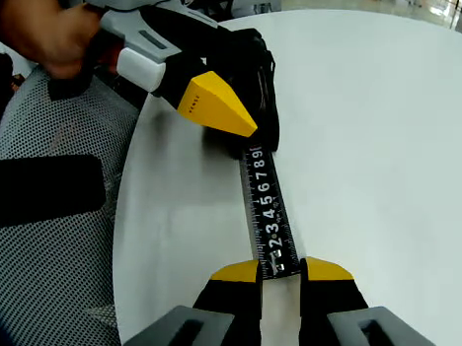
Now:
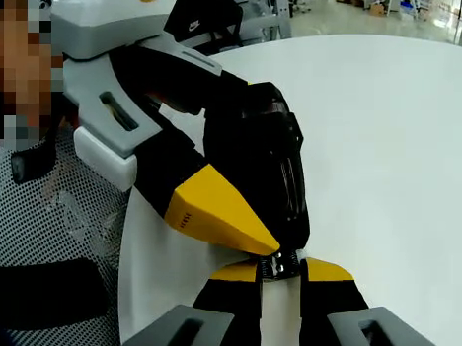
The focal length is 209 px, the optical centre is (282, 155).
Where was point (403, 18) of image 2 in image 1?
[398, 2]
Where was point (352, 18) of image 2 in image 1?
[346, 0]
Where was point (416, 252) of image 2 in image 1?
[374, 163]
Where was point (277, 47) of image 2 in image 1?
[267, 19]
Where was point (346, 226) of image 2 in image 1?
[313, 139]
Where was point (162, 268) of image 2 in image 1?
[160, 178]
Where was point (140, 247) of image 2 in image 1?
[142, 166]
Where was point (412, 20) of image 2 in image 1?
[406, 5]
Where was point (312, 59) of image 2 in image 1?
[296, 28]
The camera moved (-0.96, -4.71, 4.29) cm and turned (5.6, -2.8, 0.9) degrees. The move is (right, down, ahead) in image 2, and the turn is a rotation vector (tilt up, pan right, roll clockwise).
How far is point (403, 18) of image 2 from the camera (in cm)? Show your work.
Match in image 1: (398, 2)
Lens distortion: too large to triangulate
Estimated depth ≈ 304.2 cm
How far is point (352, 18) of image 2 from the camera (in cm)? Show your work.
Match in image 1: (346, 0)
Lens distortion: too large to triangulate
Estimated depth ≈ 292.2 cm
